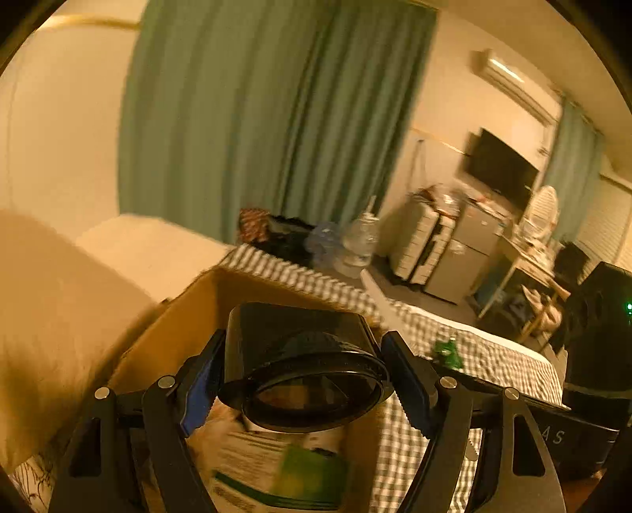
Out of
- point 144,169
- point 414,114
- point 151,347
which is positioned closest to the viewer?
point 151,347

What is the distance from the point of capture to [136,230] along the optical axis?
50.8cm

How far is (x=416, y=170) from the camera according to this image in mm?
1687

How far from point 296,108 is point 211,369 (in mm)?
2056

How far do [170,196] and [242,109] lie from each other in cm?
56.6

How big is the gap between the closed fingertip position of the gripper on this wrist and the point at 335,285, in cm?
38.1

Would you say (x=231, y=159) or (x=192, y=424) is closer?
(x=192, y=424)

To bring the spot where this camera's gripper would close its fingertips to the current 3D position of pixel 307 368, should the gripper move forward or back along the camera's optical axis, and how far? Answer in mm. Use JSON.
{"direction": "back", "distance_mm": 55}

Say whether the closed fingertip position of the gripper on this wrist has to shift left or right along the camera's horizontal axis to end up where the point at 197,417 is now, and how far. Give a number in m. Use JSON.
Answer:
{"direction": "left", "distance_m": 0.037}

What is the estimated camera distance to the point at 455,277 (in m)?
1.63

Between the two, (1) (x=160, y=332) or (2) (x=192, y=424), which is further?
(1) (x=160, y=332)

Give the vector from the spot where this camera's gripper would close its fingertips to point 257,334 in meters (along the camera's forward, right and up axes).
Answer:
(-0.040, -0.019, 0.010)

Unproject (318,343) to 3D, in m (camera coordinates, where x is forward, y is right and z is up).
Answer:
(0.083, 0.004, -0.026)

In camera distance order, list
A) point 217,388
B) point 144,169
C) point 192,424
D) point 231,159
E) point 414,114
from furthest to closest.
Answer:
point 414,114
point 231,159
point 144,169
point 217,388
point 192,424

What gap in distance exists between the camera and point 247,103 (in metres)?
0.96

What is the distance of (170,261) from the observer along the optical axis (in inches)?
18.19

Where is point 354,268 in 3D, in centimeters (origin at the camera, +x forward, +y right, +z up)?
(164.3, 32.6, 1.1)

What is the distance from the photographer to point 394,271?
180.4 cm

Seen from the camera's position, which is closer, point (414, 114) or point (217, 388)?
point (217, 388)

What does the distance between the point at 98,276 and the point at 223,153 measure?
3.115ft

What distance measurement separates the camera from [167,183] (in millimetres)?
775

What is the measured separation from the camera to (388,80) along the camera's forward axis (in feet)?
4.62

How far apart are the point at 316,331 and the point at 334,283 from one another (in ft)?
1.38

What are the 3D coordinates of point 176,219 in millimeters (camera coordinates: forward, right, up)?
(913, -552, 215)

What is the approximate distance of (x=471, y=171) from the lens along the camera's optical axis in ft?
4.97

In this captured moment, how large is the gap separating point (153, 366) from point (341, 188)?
2.01 metres

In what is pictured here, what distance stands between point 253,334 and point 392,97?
2096 millimetres
